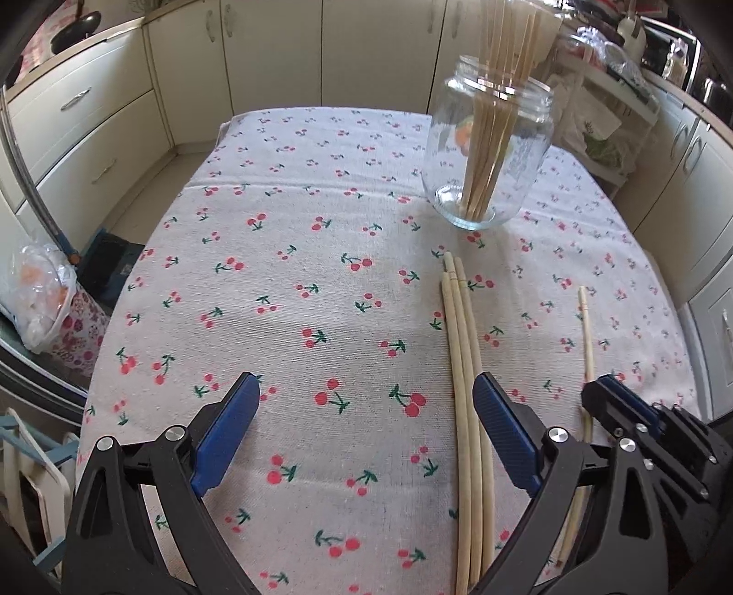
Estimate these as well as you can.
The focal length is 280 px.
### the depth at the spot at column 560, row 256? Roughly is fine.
19 centimeters

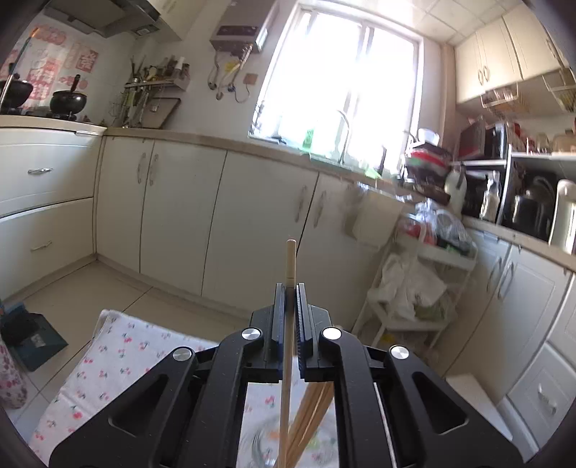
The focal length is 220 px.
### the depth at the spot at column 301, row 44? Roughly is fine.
121 centimeters

